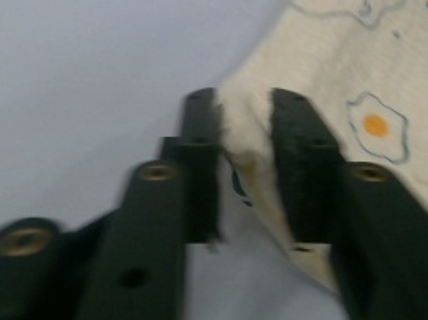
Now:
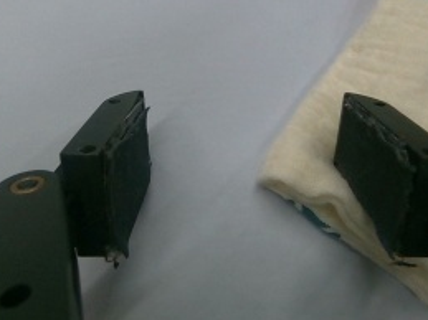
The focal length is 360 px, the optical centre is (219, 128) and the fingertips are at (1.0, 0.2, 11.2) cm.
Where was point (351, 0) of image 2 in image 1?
[258, 24]
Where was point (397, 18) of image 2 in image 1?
[295, 31]
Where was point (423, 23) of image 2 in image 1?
[314, 37]
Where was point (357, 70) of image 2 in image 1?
[264, 73]
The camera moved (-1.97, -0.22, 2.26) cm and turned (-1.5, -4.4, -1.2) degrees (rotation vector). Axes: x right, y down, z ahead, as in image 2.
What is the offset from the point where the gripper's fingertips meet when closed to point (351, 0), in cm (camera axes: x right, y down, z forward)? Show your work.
Match in image 1: (258, 24)
Lens distortion: small
Corrected for the turn = (258, 24) rotated by (1.5, 4.4, 1.2) degrees = (289, 14)
Disparity in x = 289 − 351 = -62 px
Pixels from centre = 289 − 219 = 70 px
Depth = (focal length × move right − pixels from centre × move ahead) / disparity = (360 × (-1.97) − 70 × 2.26) / (-62) = (-709.2 − 158.2) / (-62) = -867.4 / (-62) = 14.0 cm
Right of the camera = (x − centre x) × depth / focal length = (351 − 219) × 14.0 / 360 = 5.1 cm
Down from the camera = (y − centre y) × depth / focal length = (0 − 128) × 14.0 / 360 = -5.0 cm
Offset = (right, down, depth) − fingertips = (5.1, -5.0, 14.0) − (1.0, 0.2, 11.2) = (4.1, -5.2, 2.8) cm
Between the fingers? no
